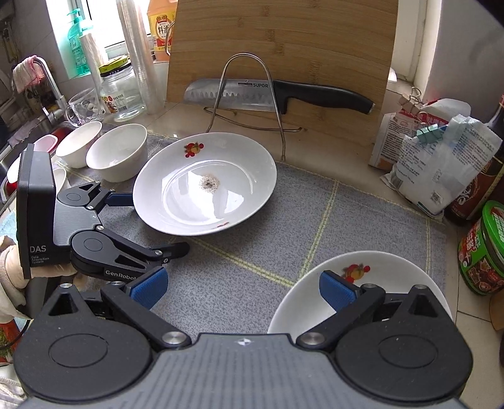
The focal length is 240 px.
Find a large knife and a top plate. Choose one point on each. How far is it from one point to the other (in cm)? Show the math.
Large knife: pixel (240, 94), depth ≈ 31.0 cm
Top plate: pixel (205, 183), depth ≈ 30.9 cm
Offset across the image ≈ 14.1 cm
Depth offset = 31.0 − 30.9 = 0.1 cm
Total distance = √(offset across the image² + depth offset²) = √(14.1² + 0.1²) = 14.1 cm
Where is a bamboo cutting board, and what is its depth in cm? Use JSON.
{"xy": [336, 43], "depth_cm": 22.1}
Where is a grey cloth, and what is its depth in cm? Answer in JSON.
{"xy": [235, 276], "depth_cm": 23.3}
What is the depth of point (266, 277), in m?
0.229
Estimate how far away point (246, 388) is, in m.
0.036
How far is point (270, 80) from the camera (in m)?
0.267
